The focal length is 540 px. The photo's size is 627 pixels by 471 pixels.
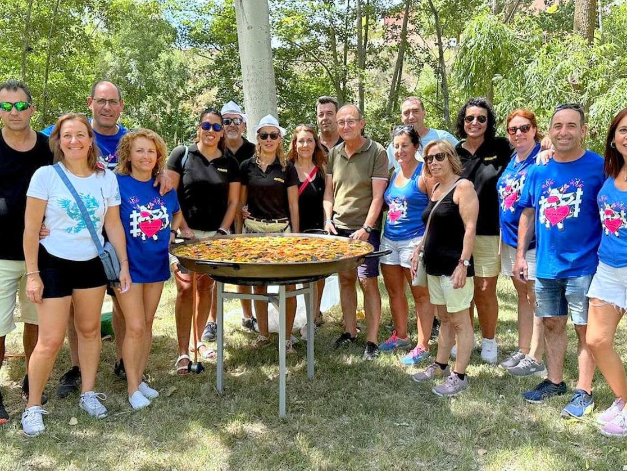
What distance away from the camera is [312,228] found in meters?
5.23

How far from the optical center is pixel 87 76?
2217 cm

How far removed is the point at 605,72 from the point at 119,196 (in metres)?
8.71

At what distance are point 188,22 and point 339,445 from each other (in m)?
19.0

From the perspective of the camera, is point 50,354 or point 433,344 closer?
point 50,354

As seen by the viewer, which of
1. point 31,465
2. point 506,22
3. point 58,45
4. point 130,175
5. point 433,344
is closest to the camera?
point 31,465

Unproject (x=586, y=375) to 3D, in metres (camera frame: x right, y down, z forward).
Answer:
(1.95, 0.99, 3.87)

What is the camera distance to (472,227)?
395 cm

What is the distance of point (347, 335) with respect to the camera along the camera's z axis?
5419 mm

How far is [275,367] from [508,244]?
2.29 meters

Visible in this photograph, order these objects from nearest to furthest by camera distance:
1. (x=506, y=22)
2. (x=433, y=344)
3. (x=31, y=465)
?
1. (x=31, y=465)
2. (x=433, y=344)
3. (x=506, y=22)

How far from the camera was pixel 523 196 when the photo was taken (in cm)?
407

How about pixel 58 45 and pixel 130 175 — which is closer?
pixel 130 175

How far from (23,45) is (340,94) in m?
10.3

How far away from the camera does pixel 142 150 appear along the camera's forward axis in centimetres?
378

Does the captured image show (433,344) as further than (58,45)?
No

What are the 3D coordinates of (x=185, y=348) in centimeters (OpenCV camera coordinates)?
(-113, 99, 471)

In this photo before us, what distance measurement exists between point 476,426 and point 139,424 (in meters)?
2.33

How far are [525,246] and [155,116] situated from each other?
73.5ft

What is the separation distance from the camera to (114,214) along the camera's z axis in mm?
3673

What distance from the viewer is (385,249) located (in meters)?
4.90

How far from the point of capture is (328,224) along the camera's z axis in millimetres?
5022

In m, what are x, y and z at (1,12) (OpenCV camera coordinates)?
(-9.31, -6.66, 15.96)
